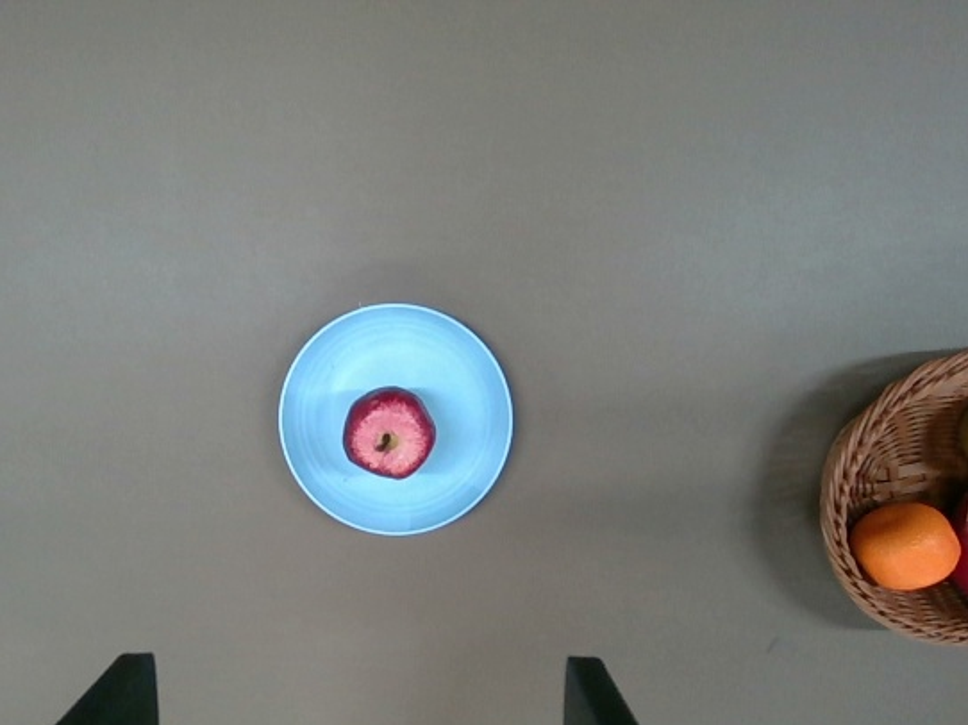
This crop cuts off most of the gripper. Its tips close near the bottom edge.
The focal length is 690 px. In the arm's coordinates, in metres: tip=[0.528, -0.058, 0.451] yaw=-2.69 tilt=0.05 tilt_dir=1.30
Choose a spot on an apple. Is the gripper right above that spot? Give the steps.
Apple: at (390, 434)
Spot straight below the gripper: (405, 457)
Offset right in the picture ≈ -0.011 m
Offset up in the picture ≈ 0.018 m
Picture right, in the arm's axes = (cos(yaw), sin(yaw)) = (cos(-2.69), sin(-2.69)) = (-0.900, -0.436)
Picture up, in the arm's axes = (-sin(yaw), cos(yaw)) = (0.436, -0.900)
Move = offset right · picture right + offset up · picture up = -0.011 · (-0.900, -0.436) + 0.018 · (0.436, -0.900) = (0.018, -0.011) m
Target = tip + move = (0.528, -0.058) + (0.018, -0.011) = (0.546, -0.069) m
Distance to move = √(0.018² + (-0.011)²) = 0.021 m
Lined up (within 0.02 m)? 0.021 ≥ 0.02, so no
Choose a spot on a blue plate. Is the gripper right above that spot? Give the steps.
Blue plate: at (477, 384)
Spot straight below the gripper: (405, 457)
Offset right in the picture ≈ 0.062 m
Offset up in the picture ≈ 0.051 m
Picture right, in the arm's axes = (cos(yaw), sin(yaw)) = (cos(-2.69), sin(-2.69)) = (-0.900, -0.436)
Picture up, in the arm's axes = (-sin(yaw), cos(yaw)) = (0.436, -0.900)
Move = offset right · picture right + offset up · picture up = 0.062 · (-0.900, -0.436) + 0.051 · (0.436, -0.900) = (-0.034, -0.073) m
Target = tip + move = (0.528, -0.058) + (-0.034, -0.073) = (0.494, -0.131) m
Distance to move = √((-0.034)² + (-0.073)²) = 0.081 m
Lined up (within 0.02 m)? 0.081 ≥ 0.02, so no
